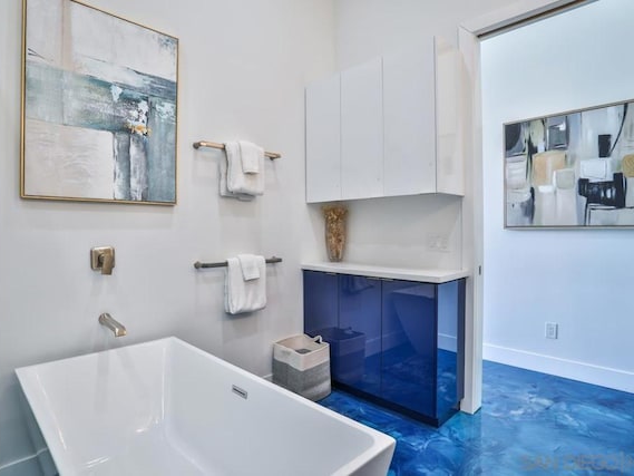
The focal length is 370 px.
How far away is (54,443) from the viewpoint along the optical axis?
112 cm

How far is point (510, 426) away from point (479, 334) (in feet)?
1.73

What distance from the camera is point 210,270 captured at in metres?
2.24

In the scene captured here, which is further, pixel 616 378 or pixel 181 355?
pixel 616 378

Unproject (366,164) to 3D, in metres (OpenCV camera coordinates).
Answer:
(0.33, -0.49, 2.45)

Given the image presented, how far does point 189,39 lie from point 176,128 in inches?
21.9

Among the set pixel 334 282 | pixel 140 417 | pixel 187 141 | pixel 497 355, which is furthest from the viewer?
pixel 497 355

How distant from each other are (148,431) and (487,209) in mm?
3035

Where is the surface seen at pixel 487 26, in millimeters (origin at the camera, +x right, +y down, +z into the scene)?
(1001, -1245, 2164)

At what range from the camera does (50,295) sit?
5.48 ft

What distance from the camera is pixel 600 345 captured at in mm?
2689

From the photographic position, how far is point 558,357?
9.45ft

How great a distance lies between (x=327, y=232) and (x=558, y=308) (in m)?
1.91

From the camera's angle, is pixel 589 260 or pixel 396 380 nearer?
pixel 396 380

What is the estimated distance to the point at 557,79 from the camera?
2.86 m

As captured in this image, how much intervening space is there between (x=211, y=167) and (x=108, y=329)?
3.48 ft

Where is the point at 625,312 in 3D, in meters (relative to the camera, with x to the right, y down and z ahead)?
(2.16, 0.52, 2.58)

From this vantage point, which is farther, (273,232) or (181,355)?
(273,232)

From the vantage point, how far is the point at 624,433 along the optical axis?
6.76ft

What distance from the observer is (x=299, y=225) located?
2770mm

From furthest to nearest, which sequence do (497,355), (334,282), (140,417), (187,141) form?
(497,355) → (334,282) → (187,141) → (140,417)

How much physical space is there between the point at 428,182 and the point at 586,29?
1930mm

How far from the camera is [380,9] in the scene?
270 centimetres
